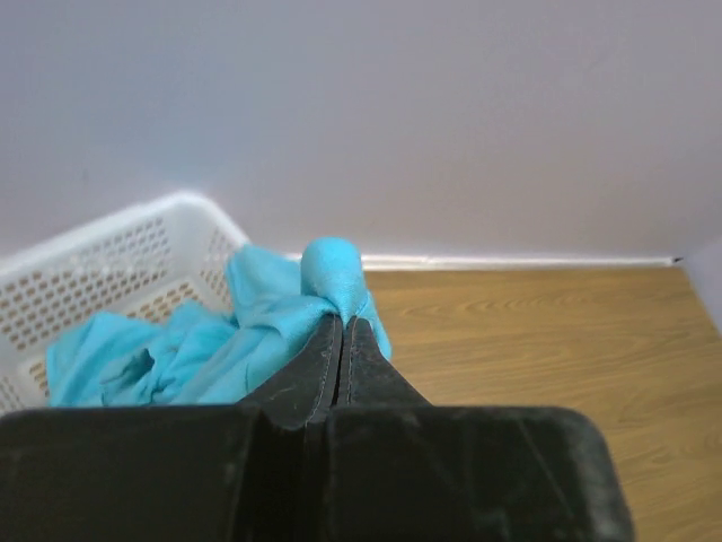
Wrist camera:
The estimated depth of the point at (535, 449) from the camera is 32 millimetres.
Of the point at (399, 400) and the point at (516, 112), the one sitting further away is the point at (516, 112).
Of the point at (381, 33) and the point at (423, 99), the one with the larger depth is the point at (423, 99).
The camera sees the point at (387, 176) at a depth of 485 millimetres.
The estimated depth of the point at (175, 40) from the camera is 314 millimetres.
